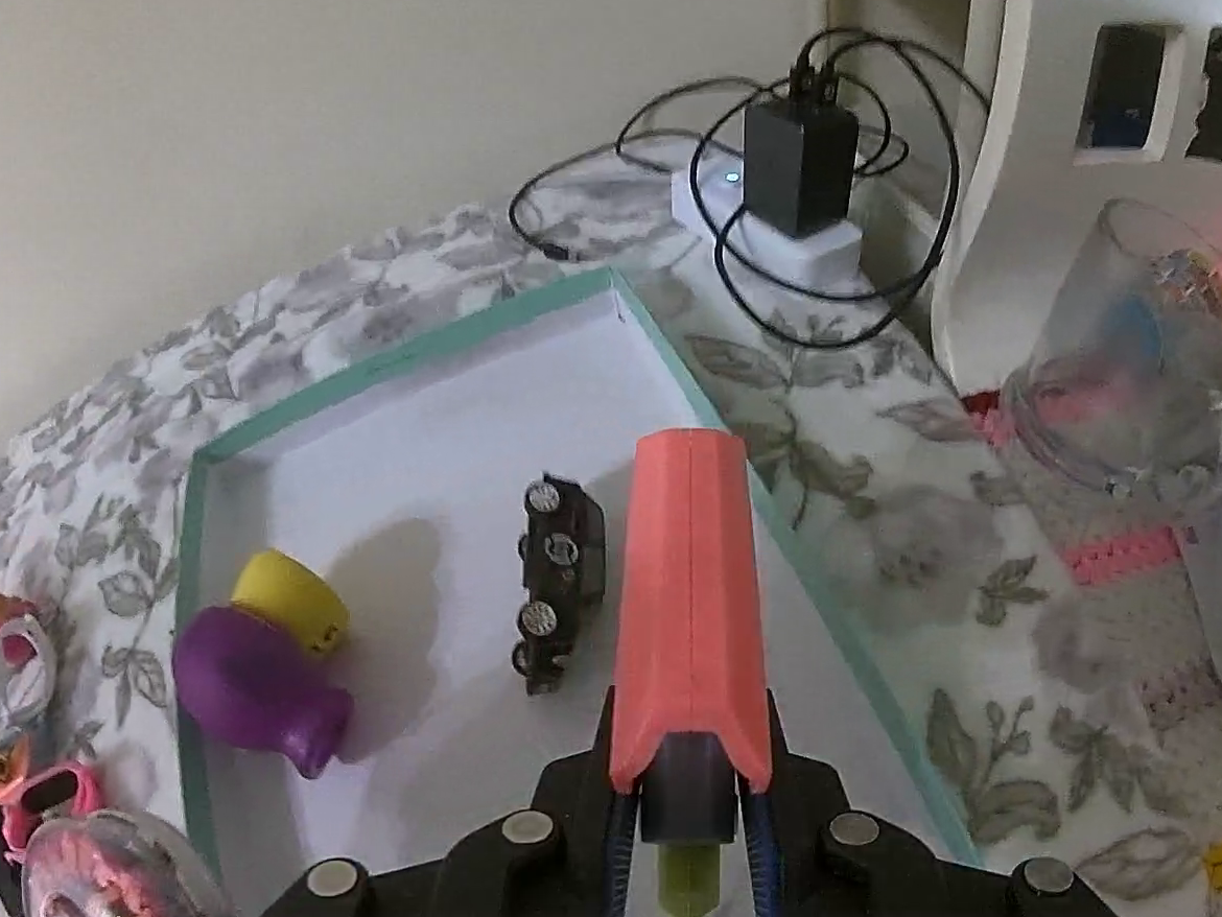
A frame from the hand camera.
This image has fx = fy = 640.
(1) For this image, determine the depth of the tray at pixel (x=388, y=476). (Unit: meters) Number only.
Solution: 0.258
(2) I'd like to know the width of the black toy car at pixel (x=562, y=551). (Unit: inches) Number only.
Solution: 1.0
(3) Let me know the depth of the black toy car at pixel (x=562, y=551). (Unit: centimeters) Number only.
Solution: 19.8
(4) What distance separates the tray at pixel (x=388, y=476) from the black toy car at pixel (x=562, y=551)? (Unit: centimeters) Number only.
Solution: 11.2
